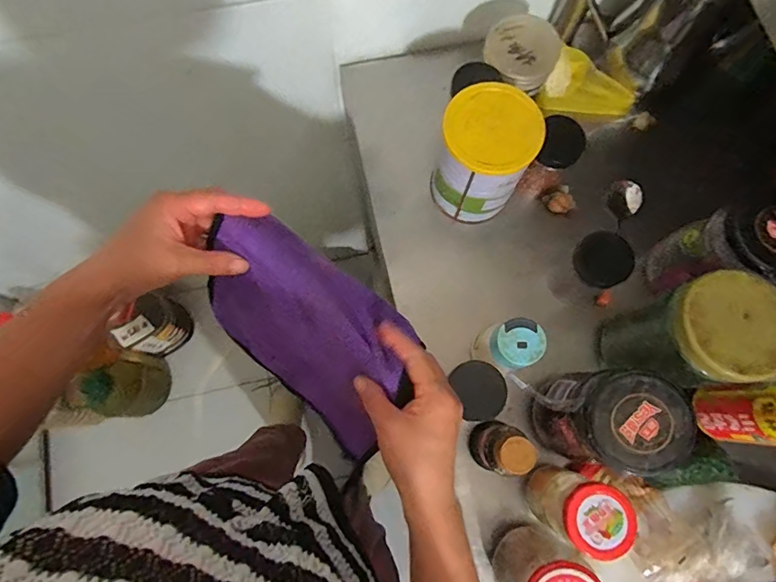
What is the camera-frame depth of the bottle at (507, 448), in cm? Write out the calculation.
Edges: (469, 450), (538, 450)
True size across the view ~ 6.9 cm
Size in pixels = 538 - 469 = 69 px
Focal length ~ 460 px
Depth = focal length * true size / size in pixels = 460 * 6.9 / 69 = 46.0 cm
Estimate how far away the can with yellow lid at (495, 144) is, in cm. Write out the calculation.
Edges: (483, 82), (483, 222)
True size across the view ~ 15.9 cm
Size in pixels = 222 - 82 = 140 px
Depth = focal length * true size / size in pixels = 460 * 15.9 / 140 = 52.2 cm
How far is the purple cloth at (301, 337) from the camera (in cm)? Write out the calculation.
Edges: (215, 218), (403, 405)
True size across the view ~ 22.9 cm
Size in pixels = sqrt((403 - 215)**2 + (405 - 218)**2) = 265 px
Depth = focal length * true size / size in pixels = 460 * 22.9 / 265 = 39.8 cm
